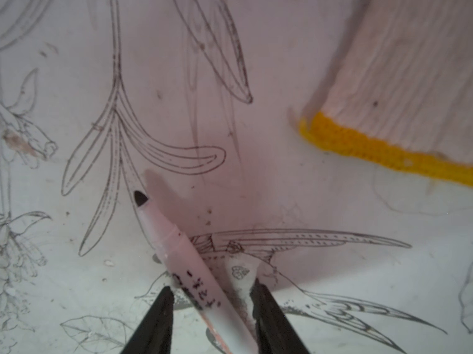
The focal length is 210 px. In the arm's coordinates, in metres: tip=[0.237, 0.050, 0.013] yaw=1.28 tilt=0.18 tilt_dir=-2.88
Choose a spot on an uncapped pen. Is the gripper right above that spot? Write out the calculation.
Uncapped pen: pixel (178, 249)
Going straight down, the gripper lands at: (210, 298)
Error right in the picture ≈ -0.013 m
Error up in the picture ≈ 0.025 m
Picture right, in the arm's axes = (cos(yaw), sin(yaw)) = (cos(1.28), sin(1.28)) = (0.287, 0.958)
Picture up, in the arm's axes = (-sin(yaw), cos(yaw)) = (-0.958, 0.287)
Move = error right × picture right + error up × picture up = -0.013 × (0.287, 0.958) + 0.025 × (-0.958, 0.287) = (-0.028, -0.005) m
Goal = tip + move = (0.237, 0.050) + (-0.028, -0.005) = (0.209, 0.045) m
Distance to move = √((-0.028)² + (-0.005)²) = 0.028 m
Lined up (within 0.02 m)? 0.028 ≥ 0.02, so no
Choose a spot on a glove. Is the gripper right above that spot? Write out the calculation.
Glove: pixel (421, 94)
Going straight down, the gripper lands at: (210, 298)
Error right in the picture ≈ 0.065 m
Error up in the picture ≈ 0.080 m
Picture right, in the arm's axes = (cos(yaw), sin(yaw)) = (cos(1.28), sin(1.28)) = (0.287, 0.958)
Picture up, in the arm's axes = (-sin(yaw), cos(yaw)) = (-0.958, 0.287)
Move = error right × picture right + error up × picture up = 0.065 × (0.287, 0.958) + 0.080 × (-0.958, 0.287) = (-0.058, 0.085) m
Goal = tip + move = (0.237, 0.050) + (-0.058, 0.085) = (0.179, 0.135) m
Distance to move = √((-0.058)² + 0.085²) = 0.103 m
Lined up (within 0.02 m)? 0.103 ≥ 0.02, so no
